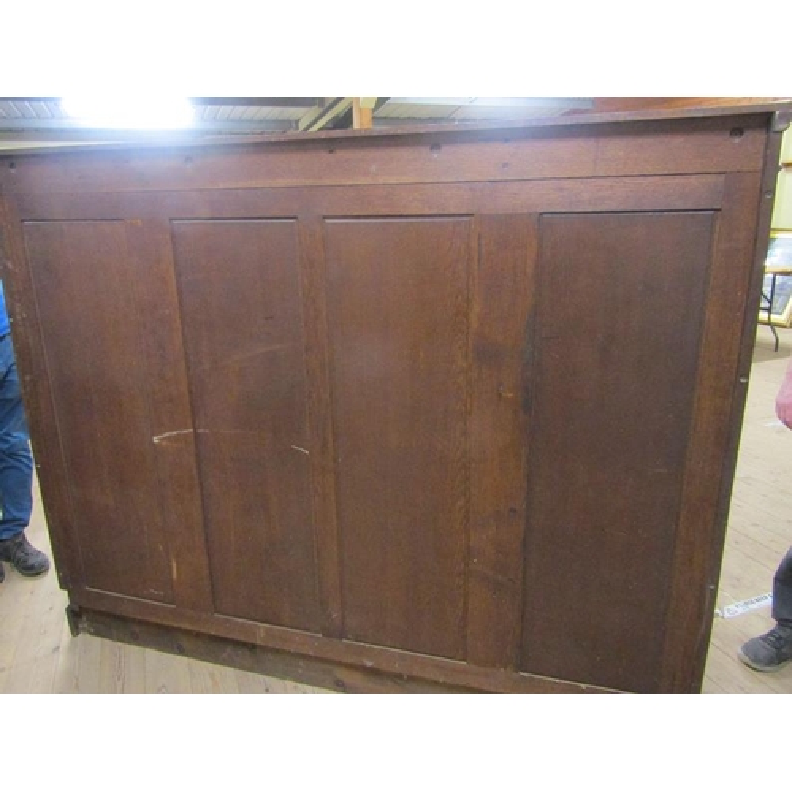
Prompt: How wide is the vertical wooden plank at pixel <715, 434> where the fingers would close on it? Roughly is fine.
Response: Approximately 8 cm

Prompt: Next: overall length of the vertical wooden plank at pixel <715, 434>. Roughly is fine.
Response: Approximately 100 cm

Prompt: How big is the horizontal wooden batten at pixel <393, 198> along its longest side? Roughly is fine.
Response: Approximately 141 cm

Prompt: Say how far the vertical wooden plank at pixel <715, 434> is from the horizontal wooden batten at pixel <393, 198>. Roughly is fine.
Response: Approximately 79 cm

